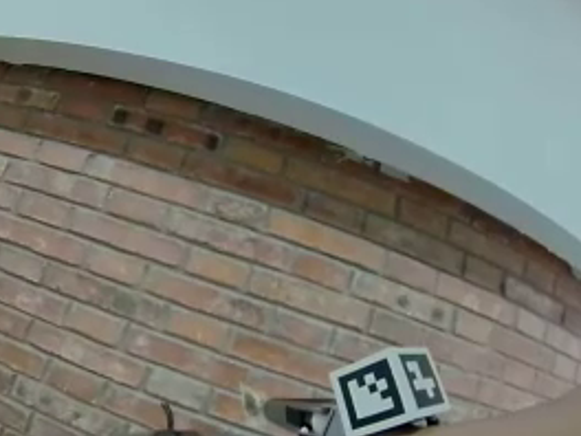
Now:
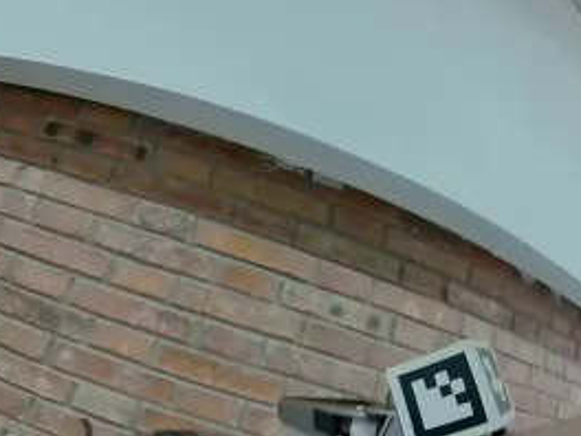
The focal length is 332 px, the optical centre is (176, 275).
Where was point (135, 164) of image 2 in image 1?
[206, 153]
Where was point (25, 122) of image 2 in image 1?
[91, 109]
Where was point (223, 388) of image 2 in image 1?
[293, 375]
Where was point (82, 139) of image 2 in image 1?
[152, 128]
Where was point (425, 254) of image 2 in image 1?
[485, 247]
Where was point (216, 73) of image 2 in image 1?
[294, 65]
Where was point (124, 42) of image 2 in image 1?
[199, 32]
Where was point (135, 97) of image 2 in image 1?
[211, 87]
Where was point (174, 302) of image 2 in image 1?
[248, 291]
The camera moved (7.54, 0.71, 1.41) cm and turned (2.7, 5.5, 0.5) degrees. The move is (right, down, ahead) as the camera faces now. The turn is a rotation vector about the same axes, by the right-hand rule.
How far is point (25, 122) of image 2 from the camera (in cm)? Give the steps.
In image 1: (91, 109)
Lens distortion: too large to triangulate
Depth: about 61.8 cm
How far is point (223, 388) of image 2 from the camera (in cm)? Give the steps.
In image 1: (293, 375)
Lens distortion: too large to triangulate
Depth: about 56.2 cm
